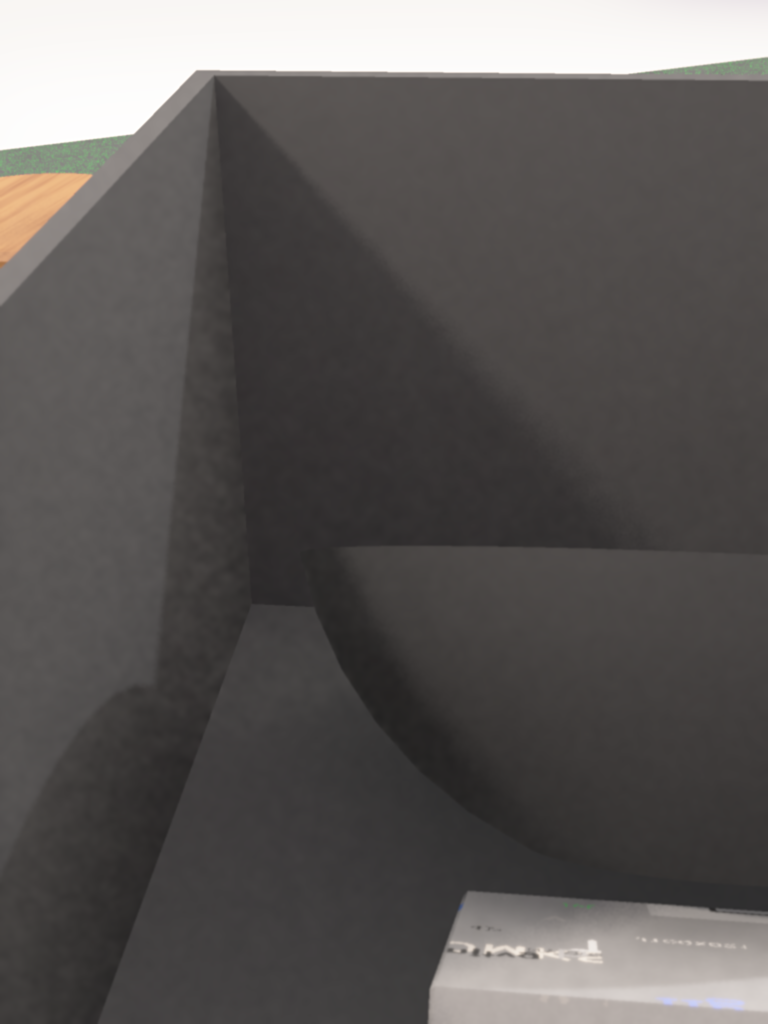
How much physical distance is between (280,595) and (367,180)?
0.455 ft

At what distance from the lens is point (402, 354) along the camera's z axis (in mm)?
445

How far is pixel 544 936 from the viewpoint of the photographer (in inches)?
11.20

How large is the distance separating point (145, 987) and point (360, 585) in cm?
11.4

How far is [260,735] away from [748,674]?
0.644 feet

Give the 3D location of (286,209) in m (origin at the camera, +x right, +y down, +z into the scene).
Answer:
(-0.027, -0.084, 0.428)

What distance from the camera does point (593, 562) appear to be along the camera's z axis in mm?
267

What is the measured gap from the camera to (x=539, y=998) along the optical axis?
239mm

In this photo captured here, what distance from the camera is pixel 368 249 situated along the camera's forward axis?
43.1cm

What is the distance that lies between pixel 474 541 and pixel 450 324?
71 millimetres

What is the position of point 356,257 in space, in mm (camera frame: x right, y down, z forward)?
(-8, -71, 432)

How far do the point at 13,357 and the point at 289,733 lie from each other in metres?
0.19

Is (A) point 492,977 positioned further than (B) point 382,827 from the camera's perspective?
No

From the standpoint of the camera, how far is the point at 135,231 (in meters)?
0.34

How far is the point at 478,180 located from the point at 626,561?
0.597ft

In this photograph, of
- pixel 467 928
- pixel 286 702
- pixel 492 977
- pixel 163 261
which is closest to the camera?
pixel 492 977

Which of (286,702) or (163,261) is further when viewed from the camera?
(286,702)

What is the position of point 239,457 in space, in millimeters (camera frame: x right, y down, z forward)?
(-44, -16, 465)

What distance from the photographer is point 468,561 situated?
281 millimetres

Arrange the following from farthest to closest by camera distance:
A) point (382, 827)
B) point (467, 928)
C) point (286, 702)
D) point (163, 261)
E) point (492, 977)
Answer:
point (286, 702), point (382, 827), point (163, 261), point (467, 928), point (492, 977)

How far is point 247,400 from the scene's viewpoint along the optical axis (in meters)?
0.46

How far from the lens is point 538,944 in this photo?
0.28 m

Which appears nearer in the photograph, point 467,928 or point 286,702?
point 467,928
